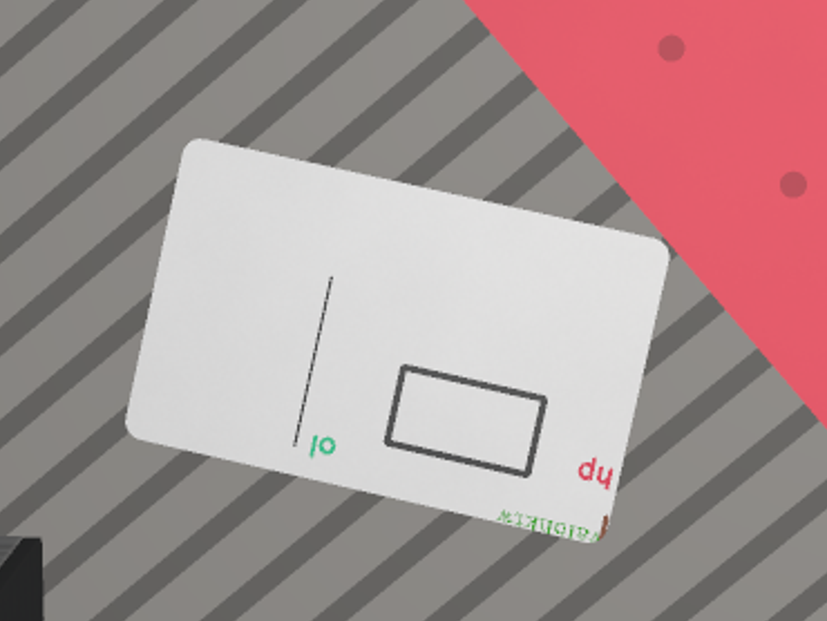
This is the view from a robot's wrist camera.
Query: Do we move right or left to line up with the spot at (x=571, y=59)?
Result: right
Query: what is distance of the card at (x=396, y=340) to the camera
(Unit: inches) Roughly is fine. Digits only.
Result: 8
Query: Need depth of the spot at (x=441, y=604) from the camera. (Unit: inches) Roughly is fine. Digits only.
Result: 8
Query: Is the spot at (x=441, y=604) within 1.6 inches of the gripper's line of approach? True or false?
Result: true
